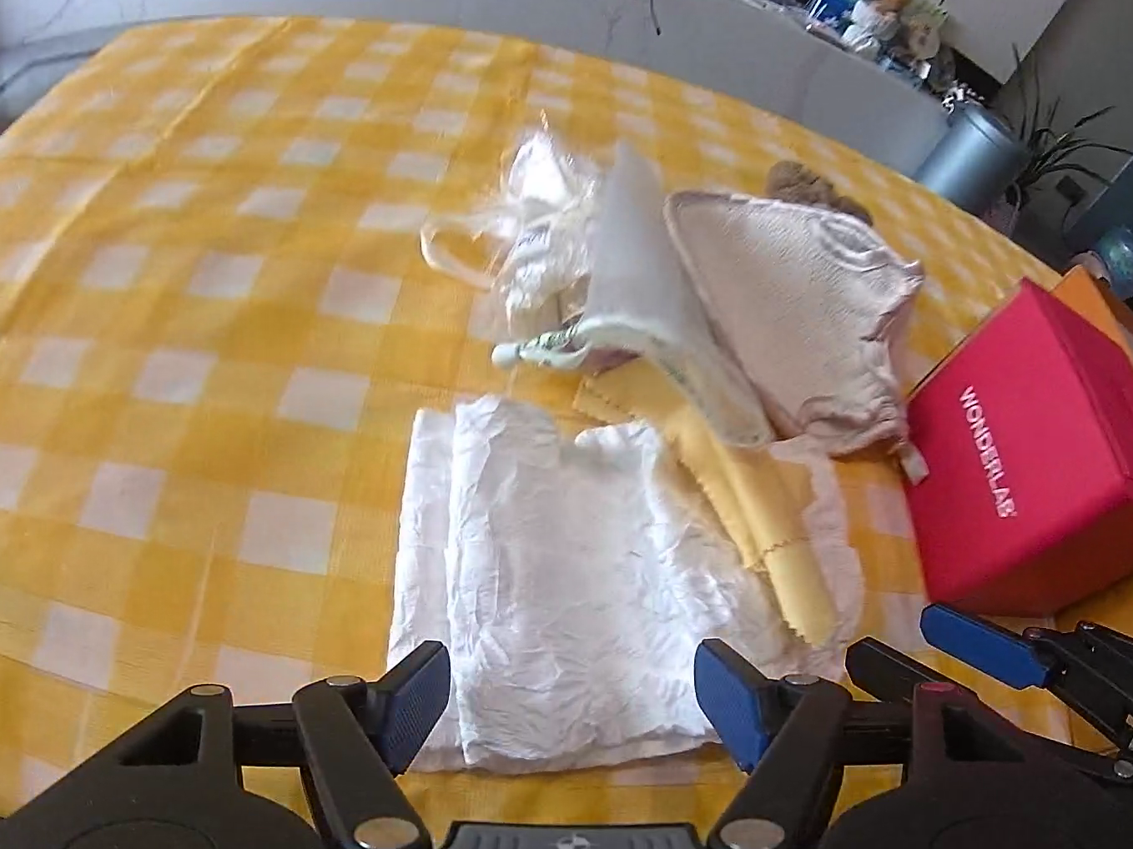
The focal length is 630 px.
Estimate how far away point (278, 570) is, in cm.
18.0
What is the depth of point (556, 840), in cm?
6.0
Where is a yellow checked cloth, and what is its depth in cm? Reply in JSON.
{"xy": [177, 326], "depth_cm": 20.6}
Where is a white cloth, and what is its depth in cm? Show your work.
Pixel: (571, 575)
Edge pixels: (394, 580), (766, 591)
Size in pixels = √((766 − 394)² + (591 − 580)²) = 372 px
Physical size ≈ 11.4 cm
Distance from the camera = focal length × physical size / size in pixels = 630 × 11.4 / 372 = 19.3 cm
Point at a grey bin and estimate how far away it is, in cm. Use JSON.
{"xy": [979, 157], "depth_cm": 123.8}
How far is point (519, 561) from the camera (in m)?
0.18
